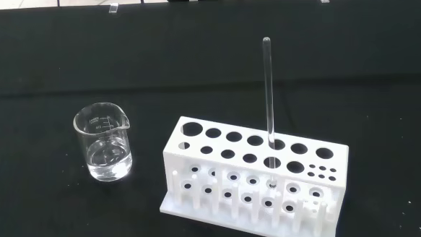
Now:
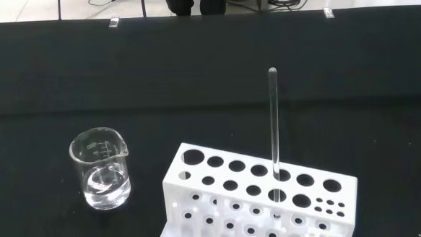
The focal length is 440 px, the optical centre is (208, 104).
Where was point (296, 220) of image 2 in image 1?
[291, 189]
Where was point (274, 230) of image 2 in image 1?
[269, 198]
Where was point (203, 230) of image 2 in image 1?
[202, 199]
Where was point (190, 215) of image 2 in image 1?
[189, 186]
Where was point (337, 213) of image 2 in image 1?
[329, 177]
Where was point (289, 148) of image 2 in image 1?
[284, 123]
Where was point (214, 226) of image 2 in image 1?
[212, 195]
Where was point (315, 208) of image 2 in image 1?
[308, 173]
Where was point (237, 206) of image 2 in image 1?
[235, 177]
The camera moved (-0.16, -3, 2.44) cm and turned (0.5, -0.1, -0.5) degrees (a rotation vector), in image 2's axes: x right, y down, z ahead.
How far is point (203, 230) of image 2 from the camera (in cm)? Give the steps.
Same point in image 1: (202, 199)
Lens distortion: small
With the camera's turn undone = (202, 199) rotated by (-0.5, 0.1, 0.5) degrees = (202, 203)
Parallax in y = 203 - 230 = -27 px
Pixels from centre = 203 - 104 = 99 px
Depth = (focal length * move down - pixels from centre * move ahead) / parallax = (440 * (-3) - 99 * 2.44) / (-27) = (-1320 - 241.56) / (-27) = -1561.56 / (-27) = 57.8 cm
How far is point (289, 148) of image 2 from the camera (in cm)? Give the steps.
Same point in image 1: (284, 123)
Lens distortion: small
With the camera's turn undone = (284, 123) rotated by (-0.5, 0.1, 0.5) degrees = (285, 128)
Parallax in y = 128 - 148 = -20 px
Pixels from centre = 128 - 104 = 24 px
Depth = (focal length * move down - pixels from centre * move ahead) / parallax = (440 * (-3) - 24 * 2.44) / (-20) = (-1320 - 58.56) / (-20) = -1378.56 / (-20) = 68.9 cm
